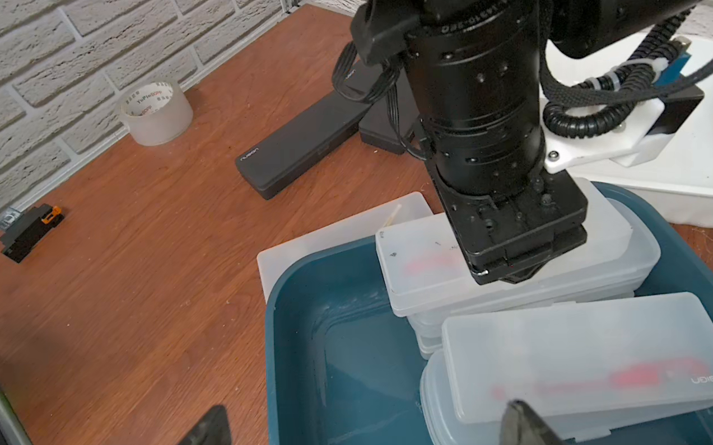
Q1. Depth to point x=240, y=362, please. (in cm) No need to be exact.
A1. 38 centimetres

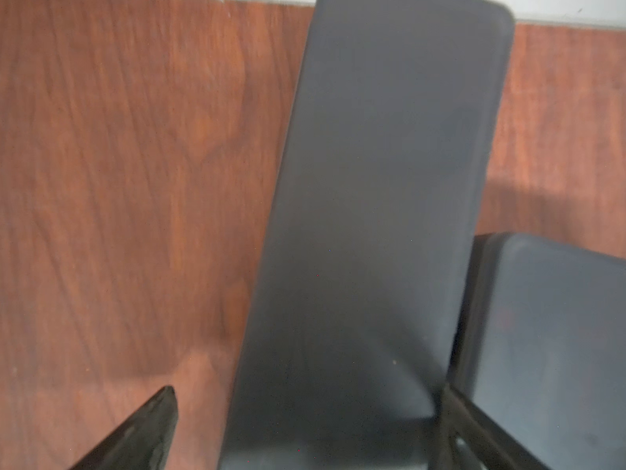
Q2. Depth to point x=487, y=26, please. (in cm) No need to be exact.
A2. 10 centimetres

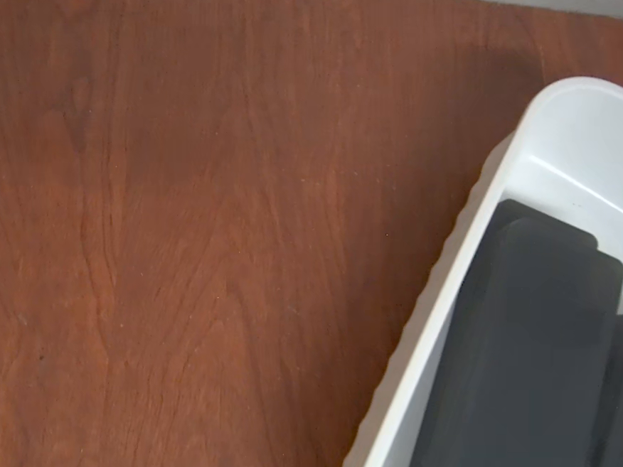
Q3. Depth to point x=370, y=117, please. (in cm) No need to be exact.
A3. 38 centimetres

